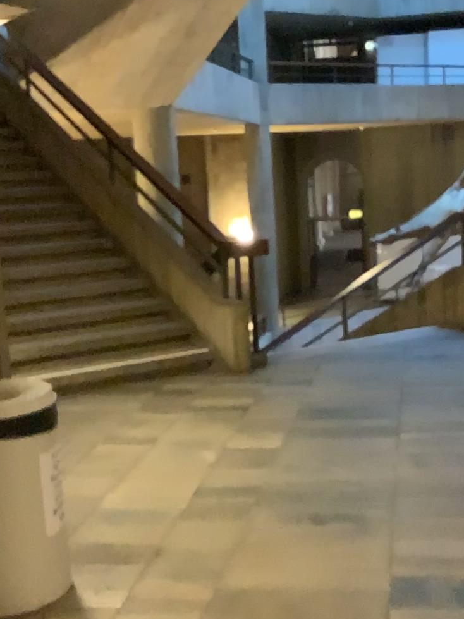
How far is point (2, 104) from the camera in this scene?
15.0 ft

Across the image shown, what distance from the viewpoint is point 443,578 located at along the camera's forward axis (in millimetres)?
3453

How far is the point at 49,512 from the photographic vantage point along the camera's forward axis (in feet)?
11.6

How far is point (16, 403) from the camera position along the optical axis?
3463 mm

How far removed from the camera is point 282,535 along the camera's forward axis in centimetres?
396
